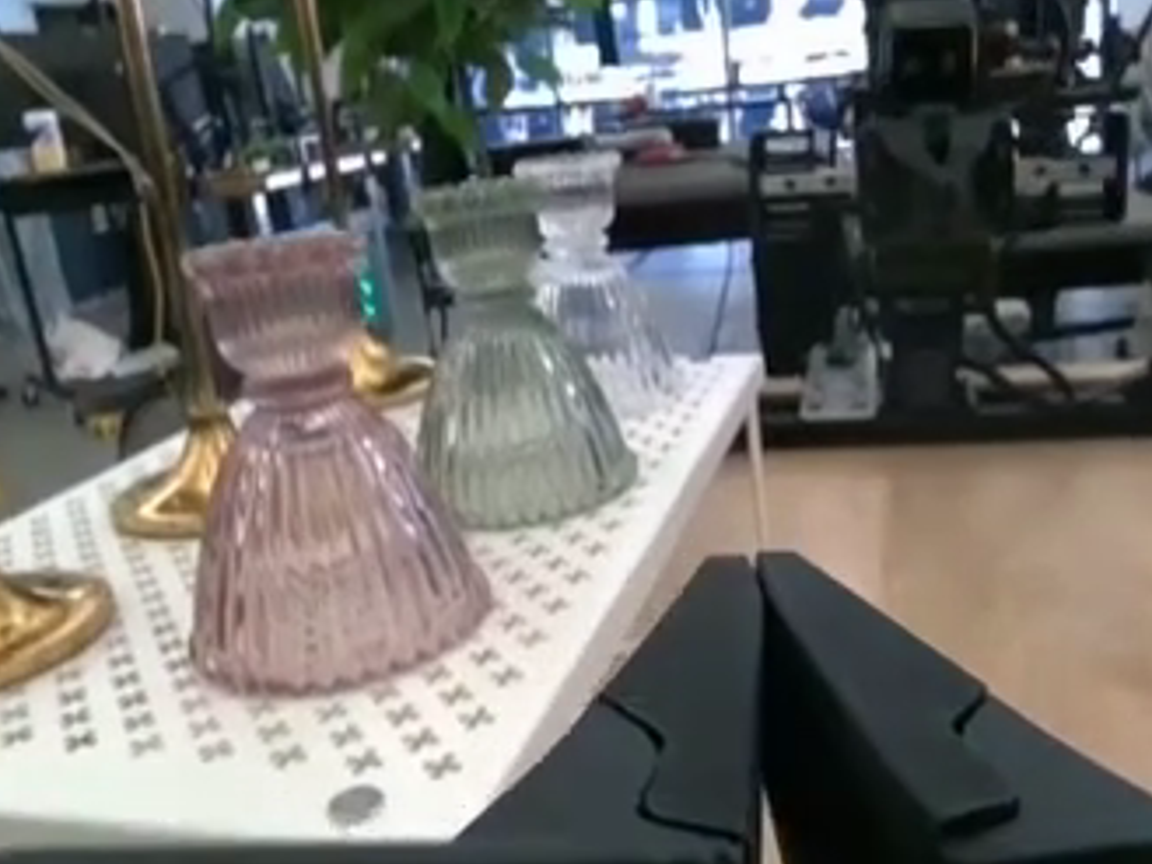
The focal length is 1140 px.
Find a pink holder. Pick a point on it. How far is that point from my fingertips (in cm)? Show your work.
Where the fingertips would meet: at (741, 594), depth ≈ 11.0 cm
Pink holder: at (313, 470), depth ≈ 24.1 cm
Ahead = object depth - fingertip depth = 24.1 - 11.0 = 13.1 cm
Right of the fingertips ≈ -7.9 cm
Down from the fingertips ≈ -0.3 cm
Distance = √(ahead² + right² + down²) = √(13.1² + (-7.9)² + (-0.3)²) = 15.3 cm
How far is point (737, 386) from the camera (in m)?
0.43
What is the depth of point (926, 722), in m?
0.07
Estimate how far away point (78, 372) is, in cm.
431.6
